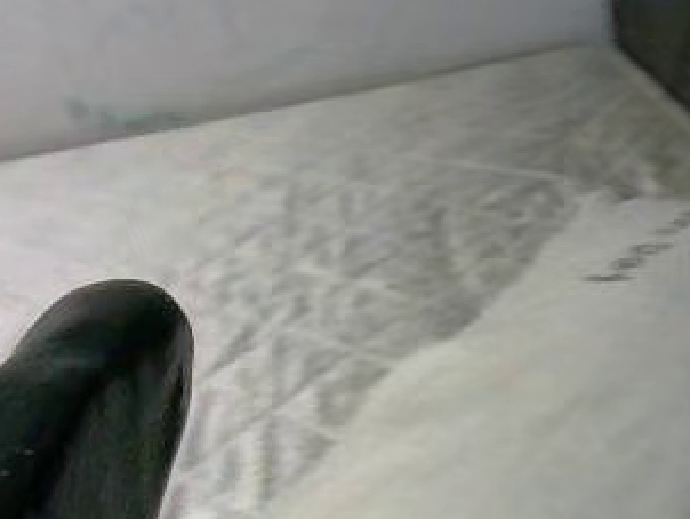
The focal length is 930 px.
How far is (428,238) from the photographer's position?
97.9cm

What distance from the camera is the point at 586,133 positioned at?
1.125m

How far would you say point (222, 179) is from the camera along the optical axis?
124.6cm

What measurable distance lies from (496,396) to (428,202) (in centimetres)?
60.3

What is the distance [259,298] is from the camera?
942mm

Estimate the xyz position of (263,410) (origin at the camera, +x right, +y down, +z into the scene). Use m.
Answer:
(-0.067, 0.126, 0.776)

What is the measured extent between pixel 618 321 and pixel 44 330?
44.2cm

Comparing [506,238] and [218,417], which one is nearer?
[218,417]

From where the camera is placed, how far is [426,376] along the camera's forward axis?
52.6 centimetres

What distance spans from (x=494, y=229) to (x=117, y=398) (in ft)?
2.947

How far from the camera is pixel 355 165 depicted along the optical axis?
119.0 cm

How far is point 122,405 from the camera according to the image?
0.085 metres

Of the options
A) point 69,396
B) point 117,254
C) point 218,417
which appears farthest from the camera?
point 117,254

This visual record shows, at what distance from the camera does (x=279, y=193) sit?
3.827 ft

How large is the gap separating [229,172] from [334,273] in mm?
364

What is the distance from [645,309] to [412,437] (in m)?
0.148

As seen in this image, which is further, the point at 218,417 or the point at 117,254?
the point at 117,254

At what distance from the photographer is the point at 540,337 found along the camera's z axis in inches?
19.97

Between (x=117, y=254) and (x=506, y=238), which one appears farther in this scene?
(x=117, y=254)

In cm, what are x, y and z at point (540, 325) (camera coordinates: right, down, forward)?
(11.1, 3.8, 51.9)

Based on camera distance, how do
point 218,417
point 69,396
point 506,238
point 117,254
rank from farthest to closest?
1. point 117,254
2. point 506,238
3. point 218,417
4. point 69,396

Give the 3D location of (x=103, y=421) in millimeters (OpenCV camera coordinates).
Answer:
(-20, 14, 80)

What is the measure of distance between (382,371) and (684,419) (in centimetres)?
39.2
